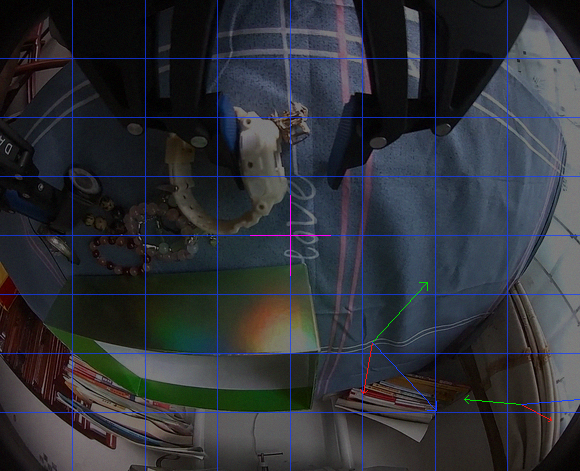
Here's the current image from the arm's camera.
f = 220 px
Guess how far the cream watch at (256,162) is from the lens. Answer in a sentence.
The depth is 91 millimeters.
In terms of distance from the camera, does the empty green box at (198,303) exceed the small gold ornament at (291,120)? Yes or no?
Yes
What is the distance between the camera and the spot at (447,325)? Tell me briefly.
287 millimeters from the camera.
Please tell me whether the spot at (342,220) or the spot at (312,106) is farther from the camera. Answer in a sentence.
My answer is the spot at (342,220).
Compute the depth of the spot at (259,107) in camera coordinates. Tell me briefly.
104 millimeters.
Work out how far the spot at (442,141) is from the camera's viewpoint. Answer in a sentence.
Its depth is about 116 millimeters.
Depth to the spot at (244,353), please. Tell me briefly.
Estimated at 110 millimeters.
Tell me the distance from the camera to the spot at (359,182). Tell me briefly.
Depth: 135 millimeters.
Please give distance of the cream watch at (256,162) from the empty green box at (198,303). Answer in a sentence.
I'd say 102 millimeters.
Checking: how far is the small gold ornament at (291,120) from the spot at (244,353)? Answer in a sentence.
My estimate is 128 millimeters.
